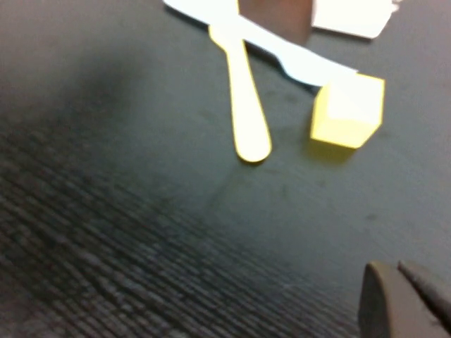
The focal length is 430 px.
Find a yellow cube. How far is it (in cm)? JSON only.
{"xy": [348, 109], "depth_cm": 28.5}
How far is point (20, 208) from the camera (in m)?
0.271
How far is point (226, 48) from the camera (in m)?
0.335
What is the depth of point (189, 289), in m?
0.265
